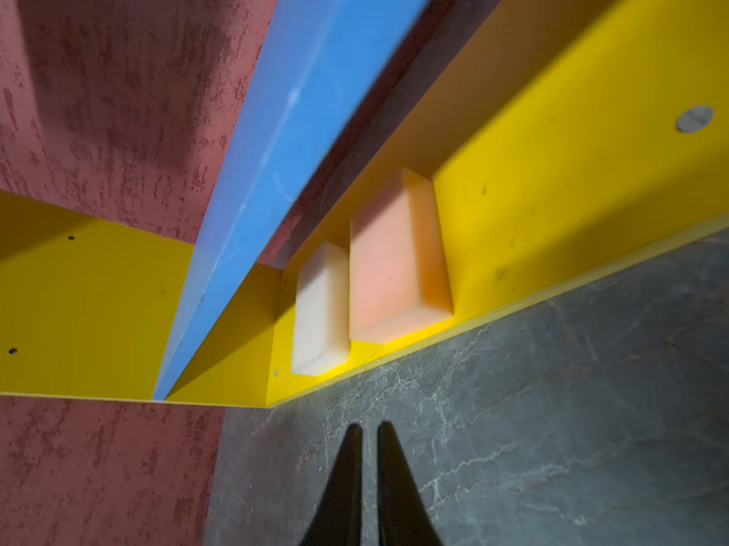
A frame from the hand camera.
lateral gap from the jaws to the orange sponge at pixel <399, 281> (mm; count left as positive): -23
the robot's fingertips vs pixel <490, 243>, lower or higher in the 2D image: lower
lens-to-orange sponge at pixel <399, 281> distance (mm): 185
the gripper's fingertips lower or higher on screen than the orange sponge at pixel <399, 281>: lower
